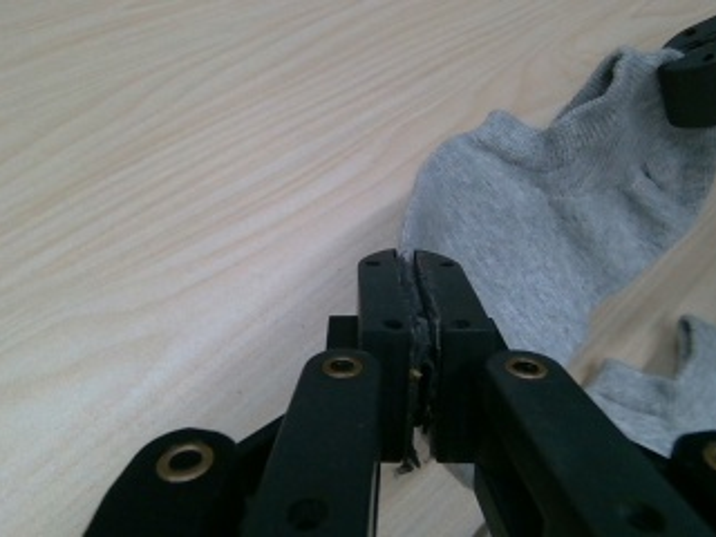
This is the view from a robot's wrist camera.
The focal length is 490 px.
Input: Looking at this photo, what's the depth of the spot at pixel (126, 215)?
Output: 7.8 inches.
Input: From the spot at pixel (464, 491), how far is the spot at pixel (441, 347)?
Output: 4.0 inches.
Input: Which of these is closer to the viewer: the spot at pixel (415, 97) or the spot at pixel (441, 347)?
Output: The spot at pixel (441, 347).
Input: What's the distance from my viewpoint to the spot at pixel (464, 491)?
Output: 6.1 inches.
